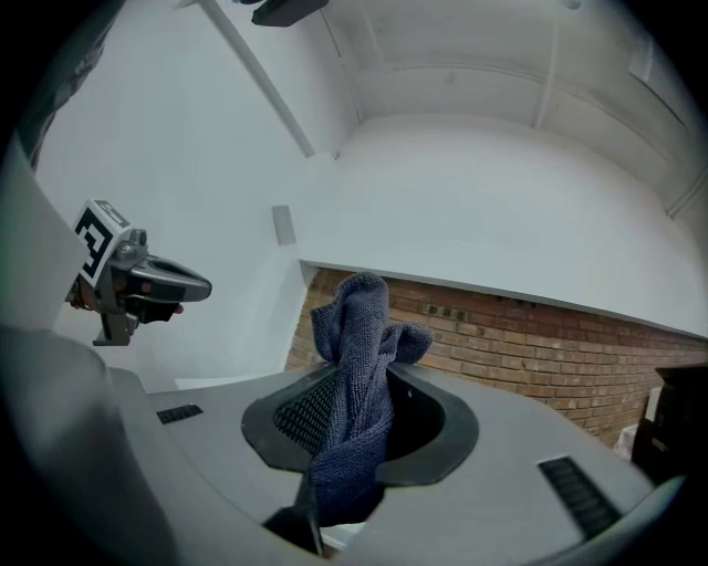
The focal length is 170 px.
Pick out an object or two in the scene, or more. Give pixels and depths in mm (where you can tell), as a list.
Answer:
- brick wall (531,344)
- cloth (352,377): 87 mm

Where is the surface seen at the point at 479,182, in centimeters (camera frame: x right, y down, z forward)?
(67.3, -55.4, 73.2)

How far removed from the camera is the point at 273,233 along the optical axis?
34.25 inches

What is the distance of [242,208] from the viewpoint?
68.9cm

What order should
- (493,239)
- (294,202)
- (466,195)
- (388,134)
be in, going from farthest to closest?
(388,134) > (294,202) > (466,195) > (493,239)

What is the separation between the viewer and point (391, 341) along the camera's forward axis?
99 mm

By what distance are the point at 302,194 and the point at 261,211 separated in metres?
0.32

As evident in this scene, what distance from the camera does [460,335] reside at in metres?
0.67

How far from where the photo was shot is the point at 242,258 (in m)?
0.72

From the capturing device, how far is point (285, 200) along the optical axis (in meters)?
0.89

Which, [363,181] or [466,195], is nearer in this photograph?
[466,195]

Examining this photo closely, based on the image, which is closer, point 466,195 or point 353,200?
point 466,195

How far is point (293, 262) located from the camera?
35.81 inches

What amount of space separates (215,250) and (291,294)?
0.46m

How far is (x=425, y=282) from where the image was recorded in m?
0.74

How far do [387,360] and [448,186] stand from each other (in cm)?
102.0

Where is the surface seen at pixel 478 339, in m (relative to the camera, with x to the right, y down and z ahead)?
(0.536, 0.260, 0.636)

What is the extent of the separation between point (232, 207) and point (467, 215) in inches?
44.25
